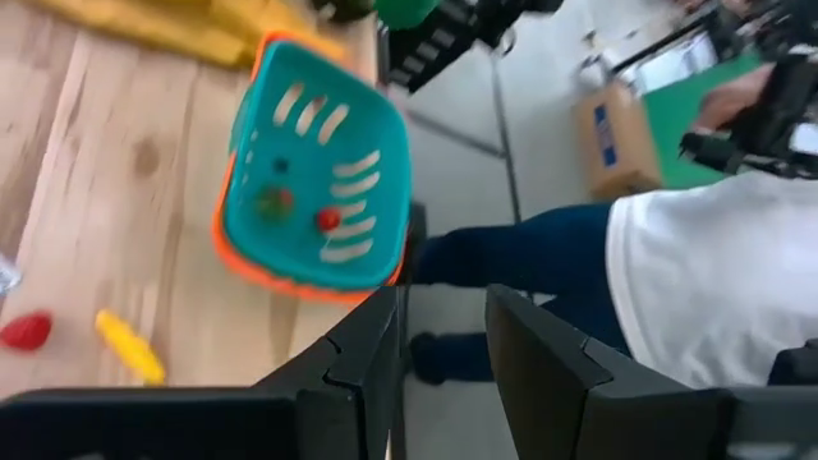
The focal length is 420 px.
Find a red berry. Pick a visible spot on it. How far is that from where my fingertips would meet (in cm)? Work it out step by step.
Where the fingertips would meet: at (450, 306), depth ~ 11.0 cm
Red berry: at (23, 334), depth ~ 26.5 cm
Forward = object depth - fingertip depth = 26.5 - 11.0 = 15.5 cm
Right of the fingertips ~ -26.1 cm
Down from the fingertips ~ 4.6 cm
Straight-line distance = sqrt(forward**2 + right**2 + down**2) = sqrt(15.5**2 + (-26.1)**2 + 4.6**2) = 30.7 cm
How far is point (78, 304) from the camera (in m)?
0.30
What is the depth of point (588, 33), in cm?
409.6
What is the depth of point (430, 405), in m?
1.50
